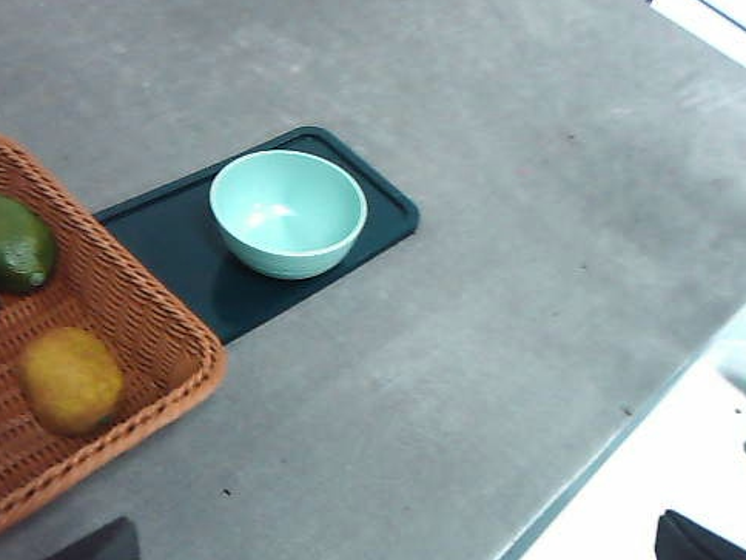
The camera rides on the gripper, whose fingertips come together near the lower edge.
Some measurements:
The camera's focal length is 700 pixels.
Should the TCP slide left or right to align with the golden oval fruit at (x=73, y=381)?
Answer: Pretty sure it's left.
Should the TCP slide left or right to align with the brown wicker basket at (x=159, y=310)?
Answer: Pretty sure it's left.
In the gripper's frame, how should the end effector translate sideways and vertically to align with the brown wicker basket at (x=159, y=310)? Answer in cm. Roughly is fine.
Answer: Go 16 centimetres left and 6 centimetres down.
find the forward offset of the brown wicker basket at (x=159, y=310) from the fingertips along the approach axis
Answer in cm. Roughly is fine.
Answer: 34 centimetres forward.
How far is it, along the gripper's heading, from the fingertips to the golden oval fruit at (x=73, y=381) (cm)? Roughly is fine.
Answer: Approx. 29 centimetres.
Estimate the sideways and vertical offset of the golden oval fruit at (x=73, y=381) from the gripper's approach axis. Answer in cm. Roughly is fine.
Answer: It's 20 centimetres left and 9 centimetres down in the gripper's frame.
